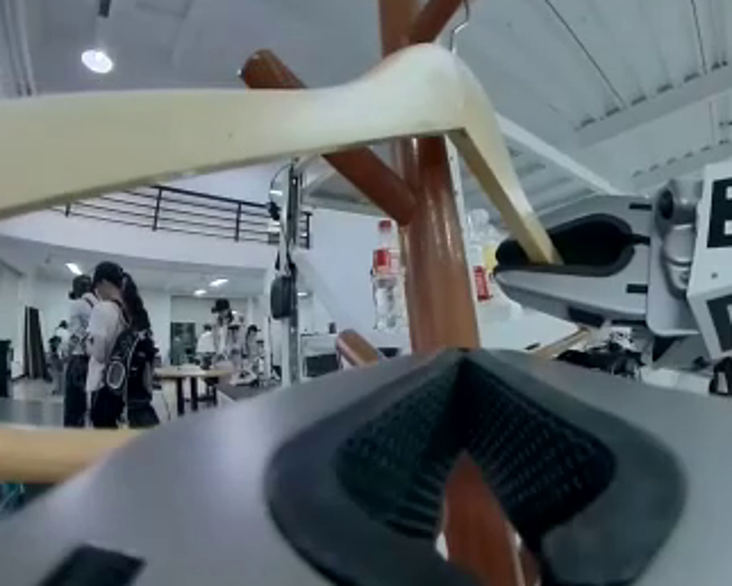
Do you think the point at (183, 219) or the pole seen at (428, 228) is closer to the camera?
The pole seen at (428, 228)
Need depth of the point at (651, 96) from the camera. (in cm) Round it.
186 centimetres
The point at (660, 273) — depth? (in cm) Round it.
14 centimetres
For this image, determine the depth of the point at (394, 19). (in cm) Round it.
17 centimetres
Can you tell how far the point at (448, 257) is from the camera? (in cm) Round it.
15 centimetres
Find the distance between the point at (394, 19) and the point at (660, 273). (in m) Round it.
0.22 metres
